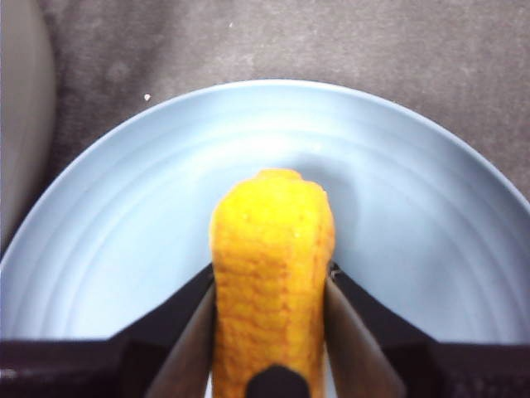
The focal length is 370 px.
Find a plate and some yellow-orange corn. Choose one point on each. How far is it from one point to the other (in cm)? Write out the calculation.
Plate: at (433, 225), depth ≈ 13.5 cm
Yellow-orange corn: at (271, 228), depth ≈ 10.2 cm
Difference in the image plane ≈ 5.8 cm
Depth difference = 13.5 - 10.2 = 3.3 cm
Total distance = sqrt(difference in the image plane^2 + depth difference^2) = sqrt(5.8^2 + 3.3^2) = 6.7 cm
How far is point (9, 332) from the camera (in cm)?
14.2
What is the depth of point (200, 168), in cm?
15.5
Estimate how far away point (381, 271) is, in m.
0.136
